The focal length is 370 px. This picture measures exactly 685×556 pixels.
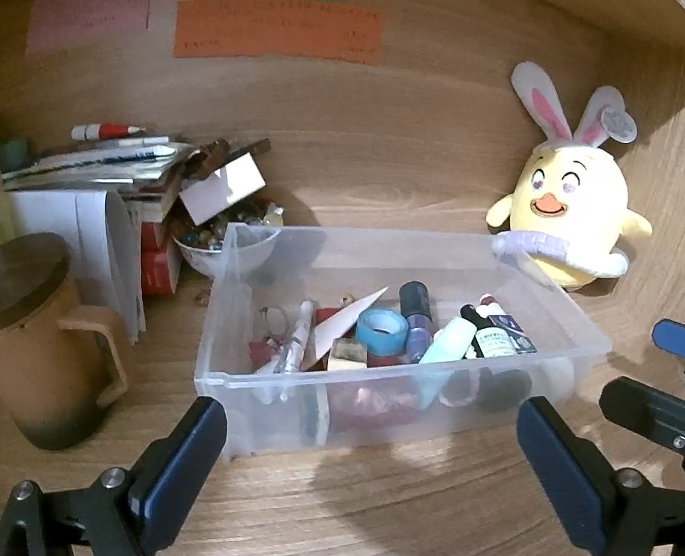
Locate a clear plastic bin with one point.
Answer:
[229, 330]

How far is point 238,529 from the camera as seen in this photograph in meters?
0.161

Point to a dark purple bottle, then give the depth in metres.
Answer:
[416, 318], 0.289 metres

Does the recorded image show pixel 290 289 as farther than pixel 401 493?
Yes

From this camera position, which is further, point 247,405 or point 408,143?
point 408,143

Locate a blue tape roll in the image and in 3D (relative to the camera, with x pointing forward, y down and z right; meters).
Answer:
(382,330), at (0.295, 0.043, 0.032)

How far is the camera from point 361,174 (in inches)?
16.17

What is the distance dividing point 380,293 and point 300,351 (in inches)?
4.00

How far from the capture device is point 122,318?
0.177 m

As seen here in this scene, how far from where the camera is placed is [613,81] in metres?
0.347

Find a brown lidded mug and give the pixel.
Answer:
(36, 342)

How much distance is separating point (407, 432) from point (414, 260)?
163 mm

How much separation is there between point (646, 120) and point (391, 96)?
1.075 feet

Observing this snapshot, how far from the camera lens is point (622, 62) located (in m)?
0.322

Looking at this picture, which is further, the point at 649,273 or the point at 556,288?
the point at 649,273

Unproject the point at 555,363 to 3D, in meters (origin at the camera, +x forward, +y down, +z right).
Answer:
(0.199, 0.053, 0.133)

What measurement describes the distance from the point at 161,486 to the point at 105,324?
12.6 centimetres

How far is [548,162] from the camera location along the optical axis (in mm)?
365

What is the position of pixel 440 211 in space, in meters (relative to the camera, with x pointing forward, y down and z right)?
(0.461, -0.087, 0.125)

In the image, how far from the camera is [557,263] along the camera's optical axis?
347 mm

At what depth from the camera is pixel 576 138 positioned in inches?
14.44
